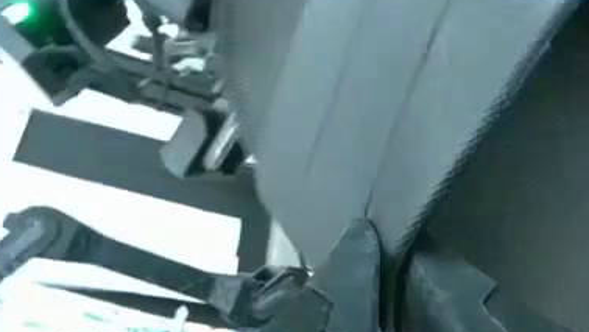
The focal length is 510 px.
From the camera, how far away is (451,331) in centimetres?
6.4

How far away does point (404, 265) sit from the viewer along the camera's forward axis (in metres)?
0.09

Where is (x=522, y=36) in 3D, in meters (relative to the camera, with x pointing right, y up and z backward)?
(0.039, 0.022, -0.082)

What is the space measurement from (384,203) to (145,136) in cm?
340.1

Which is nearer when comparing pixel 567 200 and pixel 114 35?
pixel 567 200

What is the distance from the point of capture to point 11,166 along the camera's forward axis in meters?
3.12

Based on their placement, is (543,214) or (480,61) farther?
(543,214)

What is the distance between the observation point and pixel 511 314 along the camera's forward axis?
64 mm

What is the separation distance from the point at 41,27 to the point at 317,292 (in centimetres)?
22.7

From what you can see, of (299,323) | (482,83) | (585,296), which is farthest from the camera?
(585,296)

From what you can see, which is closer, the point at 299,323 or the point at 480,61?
the point at 299,323

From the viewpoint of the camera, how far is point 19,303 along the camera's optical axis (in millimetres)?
2499

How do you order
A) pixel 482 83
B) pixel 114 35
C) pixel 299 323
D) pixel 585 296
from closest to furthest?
pixel 299 323
pixel 482 83
pixel 585 296
pixel 114 35

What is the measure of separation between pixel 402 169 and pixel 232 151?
190 millimetres

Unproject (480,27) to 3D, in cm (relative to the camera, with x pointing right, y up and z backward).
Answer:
(3.5, 2.6, -9.1)

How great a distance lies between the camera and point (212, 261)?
3.27 meters

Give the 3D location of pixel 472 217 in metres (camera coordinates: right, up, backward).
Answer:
(0.051, -0.015, -0.140)

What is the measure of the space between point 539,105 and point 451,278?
0.267ft

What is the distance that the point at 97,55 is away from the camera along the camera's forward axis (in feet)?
0.86

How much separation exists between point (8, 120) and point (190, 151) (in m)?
3.48

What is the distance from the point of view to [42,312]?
8.169ft

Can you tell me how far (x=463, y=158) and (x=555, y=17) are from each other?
2.8 centimetres

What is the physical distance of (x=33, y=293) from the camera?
8.420 feet
